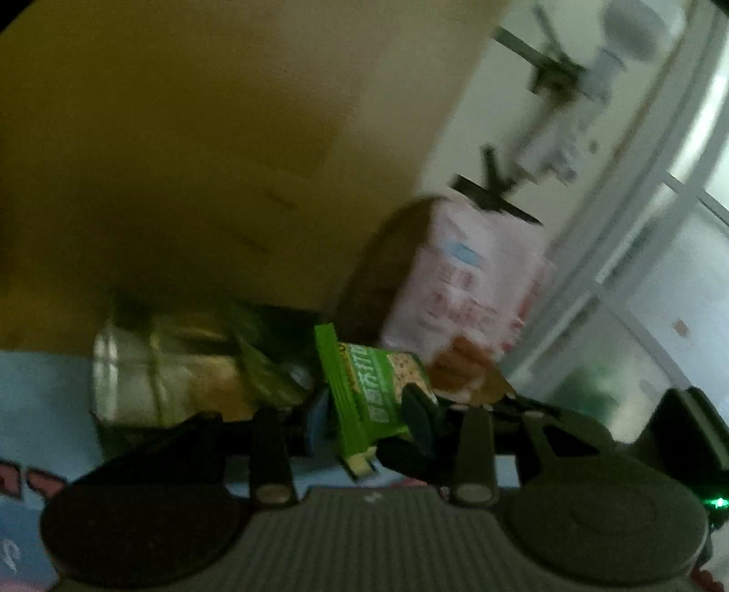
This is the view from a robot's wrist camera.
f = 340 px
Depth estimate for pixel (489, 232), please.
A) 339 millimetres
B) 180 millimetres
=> A
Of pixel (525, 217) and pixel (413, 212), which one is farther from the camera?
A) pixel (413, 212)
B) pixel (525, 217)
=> B
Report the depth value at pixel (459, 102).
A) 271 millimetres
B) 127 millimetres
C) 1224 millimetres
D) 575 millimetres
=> A
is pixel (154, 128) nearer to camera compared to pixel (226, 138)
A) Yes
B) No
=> A
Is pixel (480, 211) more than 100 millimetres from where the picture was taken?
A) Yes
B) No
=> A
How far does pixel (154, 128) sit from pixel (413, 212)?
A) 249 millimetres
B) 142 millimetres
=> A
